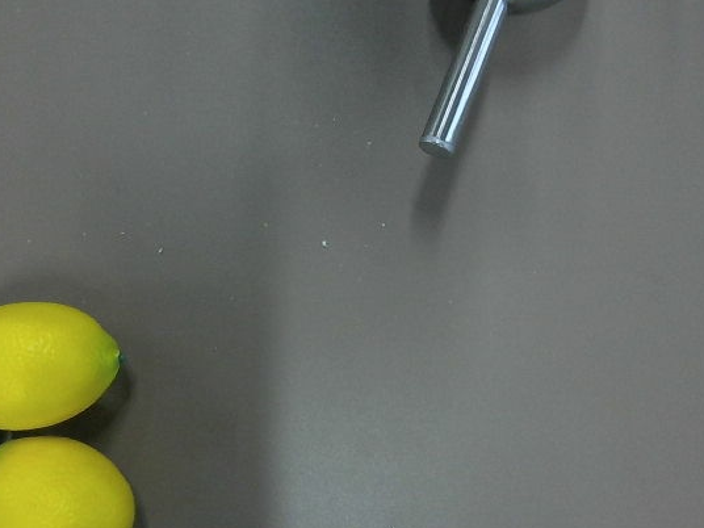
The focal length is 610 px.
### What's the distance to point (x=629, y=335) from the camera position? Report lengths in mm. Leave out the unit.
362

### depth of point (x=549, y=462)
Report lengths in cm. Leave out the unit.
36.1

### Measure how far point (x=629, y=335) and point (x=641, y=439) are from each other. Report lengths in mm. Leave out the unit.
63

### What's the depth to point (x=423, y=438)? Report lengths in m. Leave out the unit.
0.362

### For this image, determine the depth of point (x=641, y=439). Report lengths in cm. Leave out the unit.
36.1

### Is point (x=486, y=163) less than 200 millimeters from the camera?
no

